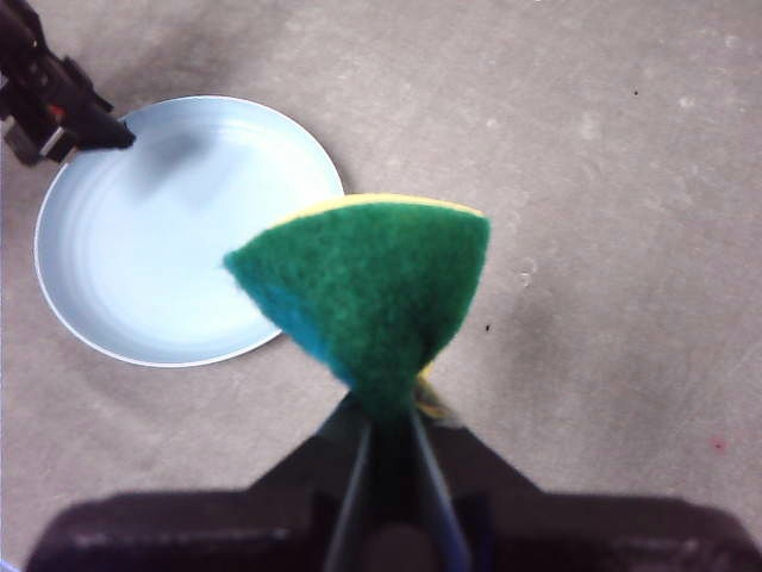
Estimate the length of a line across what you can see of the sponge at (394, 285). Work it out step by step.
Physical size: about 4.1 cm
Edges: (314, 207), (450, 339)
Apparent size = sqrt((450 - 314)^2 + (339 - 207)^2) = 190 px
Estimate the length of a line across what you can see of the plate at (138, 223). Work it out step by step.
Physical size: about 19.9 cm
Edges: (118, 358), (237, 99)
Apparent size = sqrt((237 - 118)^2 + (358 - 99)^2) = 285 px
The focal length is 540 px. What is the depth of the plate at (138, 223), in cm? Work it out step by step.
Depth = focal length * physical size / apparent size = 540 * 19.9 / 285 = 37.7 cm
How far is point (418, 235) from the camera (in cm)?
10.4
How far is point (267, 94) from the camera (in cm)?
42.6
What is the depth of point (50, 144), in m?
0.311
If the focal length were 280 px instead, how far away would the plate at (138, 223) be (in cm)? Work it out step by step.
Depth = focal length * physical size / apparent size = 280 * 19.9 / 285 = 19.6 cm
